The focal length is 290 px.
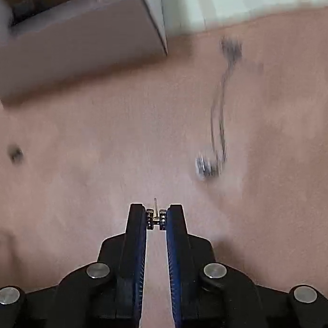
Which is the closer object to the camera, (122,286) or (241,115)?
(122,286)

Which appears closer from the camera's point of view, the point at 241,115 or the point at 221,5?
the point at 241,115

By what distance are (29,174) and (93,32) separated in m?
0.125

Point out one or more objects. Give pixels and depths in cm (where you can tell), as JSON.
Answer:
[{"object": "tiny earring stud", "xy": [156, 220]}, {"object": "box", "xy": [72, 40], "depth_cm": 19.8}, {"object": "silver chain necklace", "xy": [219, 120]}]

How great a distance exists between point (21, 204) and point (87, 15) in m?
0.154

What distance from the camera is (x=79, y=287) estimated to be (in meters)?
0.066

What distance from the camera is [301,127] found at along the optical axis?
0.571 feet

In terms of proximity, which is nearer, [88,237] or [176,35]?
[88,237]

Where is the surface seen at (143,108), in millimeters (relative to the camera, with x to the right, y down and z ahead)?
(-15, -40, 212)

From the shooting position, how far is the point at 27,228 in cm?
20.7

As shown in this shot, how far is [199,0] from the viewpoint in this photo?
0.234 m

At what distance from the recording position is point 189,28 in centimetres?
22.6

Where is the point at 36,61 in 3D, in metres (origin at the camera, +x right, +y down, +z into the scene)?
(-0.105, -0.083, 0.214)

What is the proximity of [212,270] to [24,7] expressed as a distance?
31.9 cm

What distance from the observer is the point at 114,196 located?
195 millimetres

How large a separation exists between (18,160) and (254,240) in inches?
7.78

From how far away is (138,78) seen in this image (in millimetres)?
223

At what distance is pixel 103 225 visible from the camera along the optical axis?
0.190 meters
